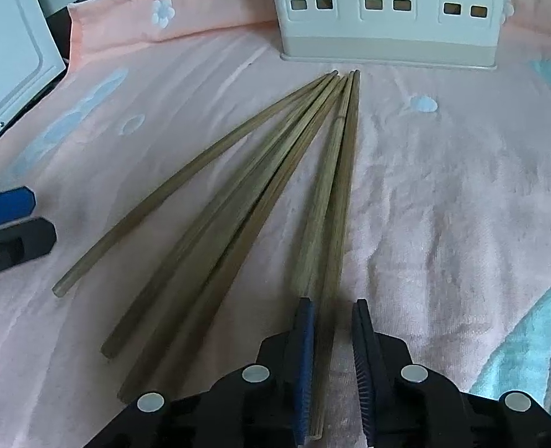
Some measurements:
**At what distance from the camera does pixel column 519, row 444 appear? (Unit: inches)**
~1.7 inches

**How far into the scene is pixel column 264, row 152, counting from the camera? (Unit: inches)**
~7.7 inches

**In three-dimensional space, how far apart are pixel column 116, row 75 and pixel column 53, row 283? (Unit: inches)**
~12.3 inches

